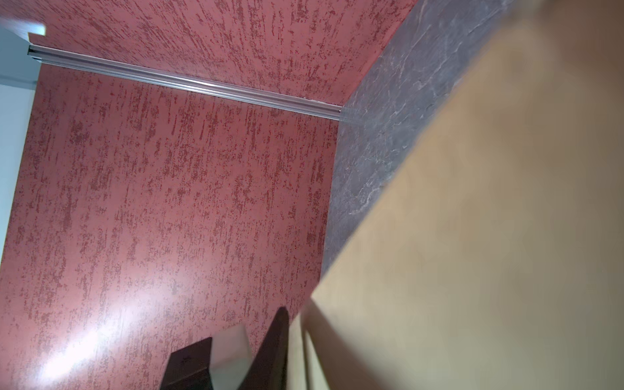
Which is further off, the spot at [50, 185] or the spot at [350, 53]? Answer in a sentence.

The spot at [50, 185] lies farther out.

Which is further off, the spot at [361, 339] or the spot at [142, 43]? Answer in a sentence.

The spot at [142, 43] lies farther out.

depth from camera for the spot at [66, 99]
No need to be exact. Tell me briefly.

Maybe 66 cm.

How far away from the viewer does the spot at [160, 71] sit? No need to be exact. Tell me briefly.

Maybe 68 cm.

